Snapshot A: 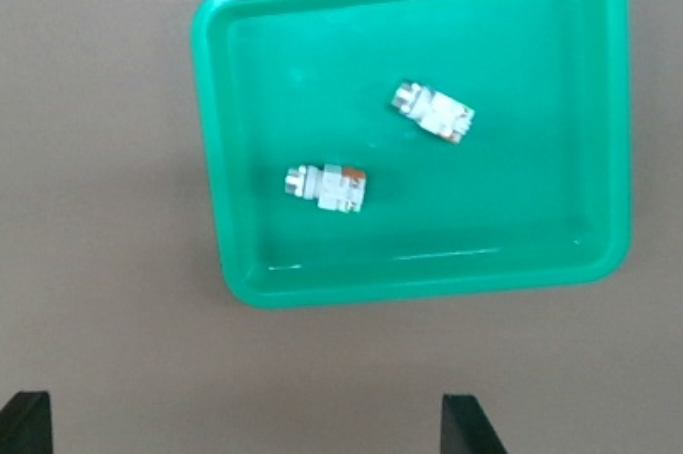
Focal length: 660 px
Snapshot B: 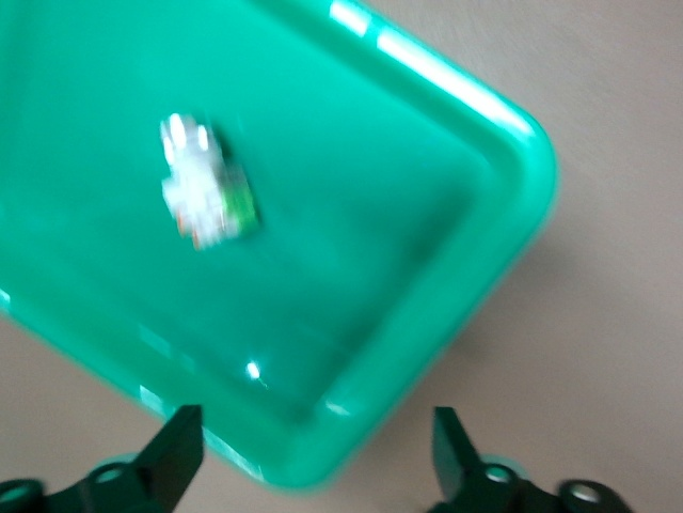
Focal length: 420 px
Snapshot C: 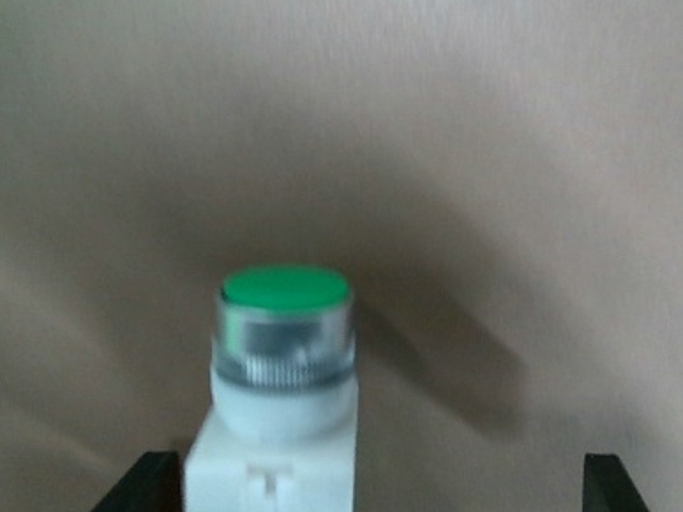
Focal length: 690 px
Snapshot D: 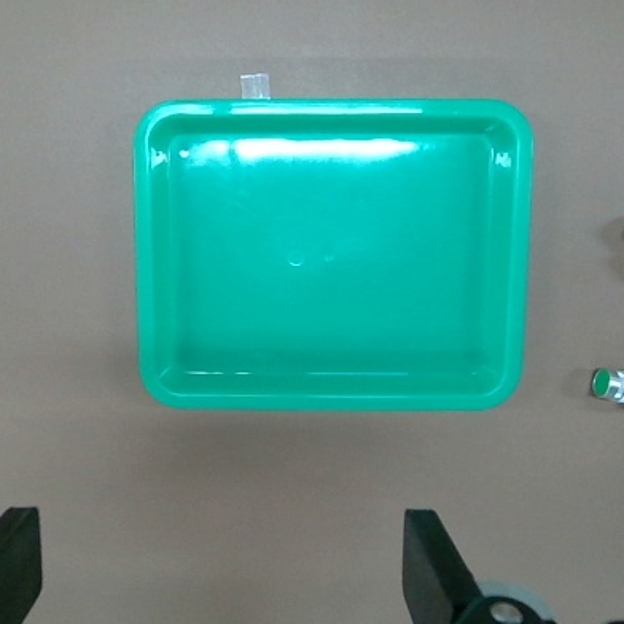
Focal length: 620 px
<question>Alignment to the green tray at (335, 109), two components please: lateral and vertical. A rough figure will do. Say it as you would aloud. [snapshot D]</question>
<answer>three inches to the right, seven inches up</answer>
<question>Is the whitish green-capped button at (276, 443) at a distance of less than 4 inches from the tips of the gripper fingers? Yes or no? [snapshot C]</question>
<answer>yes</answer>
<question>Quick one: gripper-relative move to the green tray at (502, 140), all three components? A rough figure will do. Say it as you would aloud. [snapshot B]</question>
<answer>three inches to the right, five inches up, one inch forward</answer>
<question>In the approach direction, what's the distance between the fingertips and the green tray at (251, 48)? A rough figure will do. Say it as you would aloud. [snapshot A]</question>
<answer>sixteen inches</answer>
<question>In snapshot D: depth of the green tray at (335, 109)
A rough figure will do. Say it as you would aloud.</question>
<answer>twenty inches</answer>
